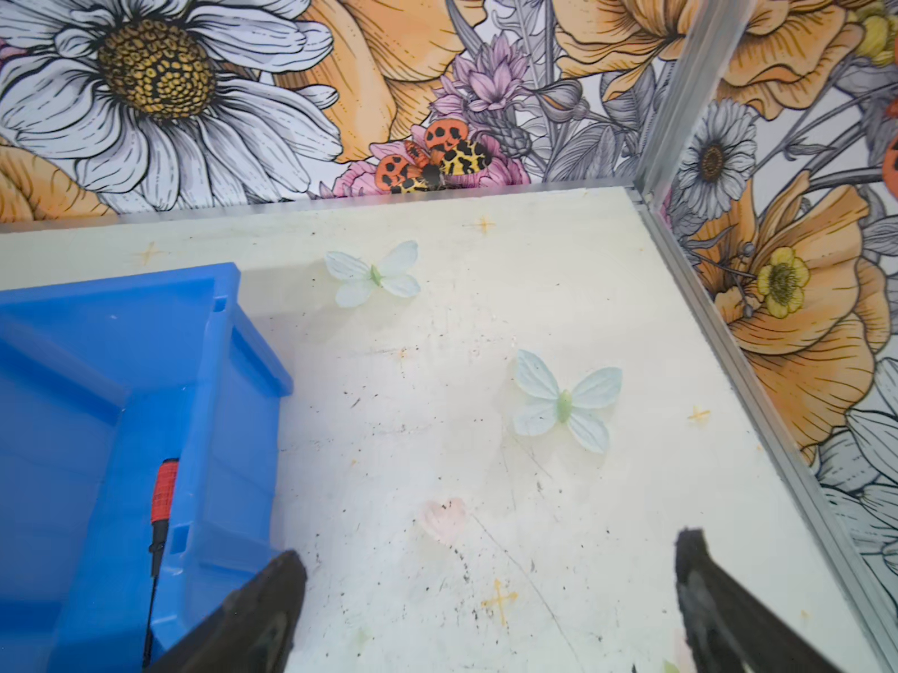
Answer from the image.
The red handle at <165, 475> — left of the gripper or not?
yes

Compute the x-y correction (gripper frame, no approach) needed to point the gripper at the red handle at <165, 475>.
24.2 centimeters to the left; 11.6 centimeters down.

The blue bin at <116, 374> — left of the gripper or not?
yes

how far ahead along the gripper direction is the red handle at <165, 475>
Roughly 15.5 centimeters.

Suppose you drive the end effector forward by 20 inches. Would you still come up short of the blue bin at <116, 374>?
no

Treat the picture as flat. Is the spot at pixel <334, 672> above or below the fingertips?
Below.

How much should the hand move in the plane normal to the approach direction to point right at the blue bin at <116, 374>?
29.8 centimeters to the left; 6.2 centimeters down.

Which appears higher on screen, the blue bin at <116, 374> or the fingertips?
The blue bin at <116, 374>.

